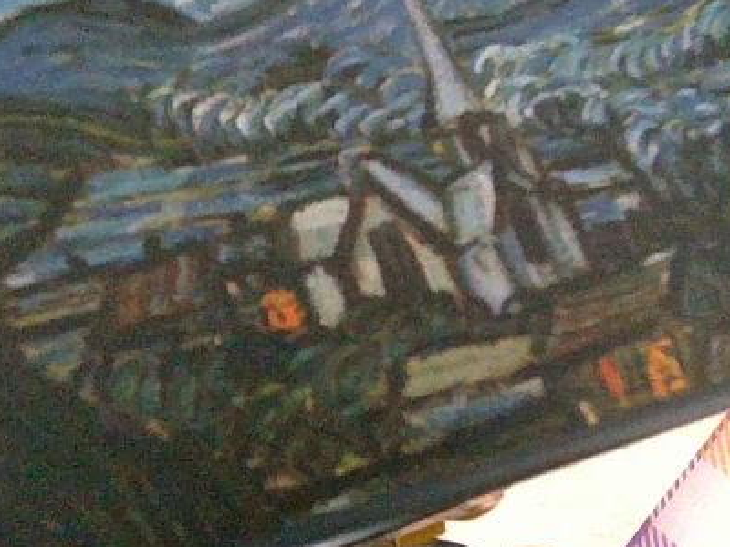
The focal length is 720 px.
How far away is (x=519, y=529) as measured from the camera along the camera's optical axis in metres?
0.499

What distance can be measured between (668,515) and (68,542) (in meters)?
0.779

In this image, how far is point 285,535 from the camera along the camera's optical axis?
2.22 inches

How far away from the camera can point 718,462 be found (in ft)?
2.293

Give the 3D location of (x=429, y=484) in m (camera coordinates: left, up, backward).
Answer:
(-0.005, -0.017, -0.057)

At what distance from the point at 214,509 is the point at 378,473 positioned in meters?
0.013

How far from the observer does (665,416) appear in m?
0.059

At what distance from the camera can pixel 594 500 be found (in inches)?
21.90

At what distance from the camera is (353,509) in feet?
0.186

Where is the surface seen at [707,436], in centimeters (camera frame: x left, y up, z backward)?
(-32.1, -15.3, -65.0)

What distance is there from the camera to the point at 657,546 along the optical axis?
71.7 cm

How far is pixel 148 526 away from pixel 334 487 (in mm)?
15

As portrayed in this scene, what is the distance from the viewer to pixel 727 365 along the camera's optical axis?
2.34 inches

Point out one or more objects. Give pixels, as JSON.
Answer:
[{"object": "box", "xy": [362, 155]}]
